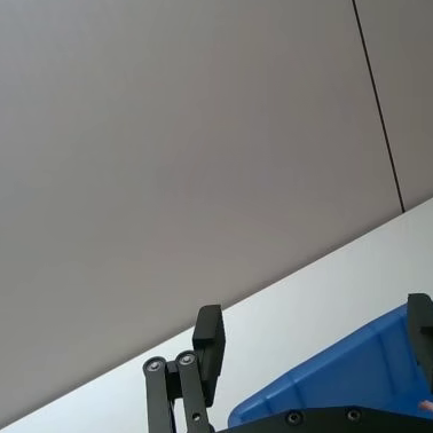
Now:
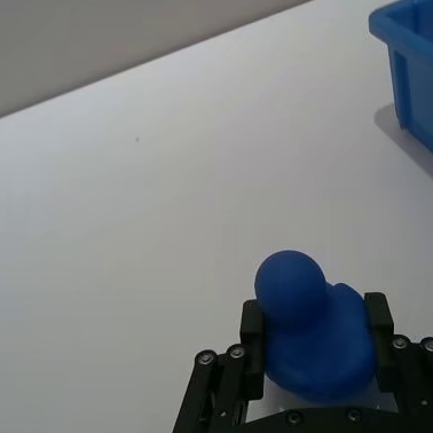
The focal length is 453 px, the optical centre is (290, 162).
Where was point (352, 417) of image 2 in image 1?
on the gripper
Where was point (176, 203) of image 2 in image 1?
out of view
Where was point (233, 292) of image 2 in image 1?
out of view
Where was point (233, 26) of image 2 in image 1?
[160, 341]
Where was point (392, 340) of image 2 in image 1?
on the gripper
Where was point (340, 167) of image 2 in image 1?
out of view
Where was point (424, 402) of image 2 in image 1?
on the gripper
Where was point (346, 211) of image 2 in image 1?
out of view
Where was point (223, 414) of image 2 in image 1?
on the gripper
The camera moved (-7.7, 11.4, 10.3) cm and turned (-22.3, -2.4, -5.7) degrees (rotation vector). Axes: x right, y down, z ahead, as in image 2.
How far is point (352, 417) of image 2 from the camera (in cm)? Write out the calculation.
In image 1: it moves with the camera, so can't triangulate
Depth by eye ≈ 11.0 cm
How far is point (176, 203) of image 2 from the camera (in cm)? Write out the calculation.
In image 1: out of view, so can't triangulate
Depth by eye ≈ 26.5 cm
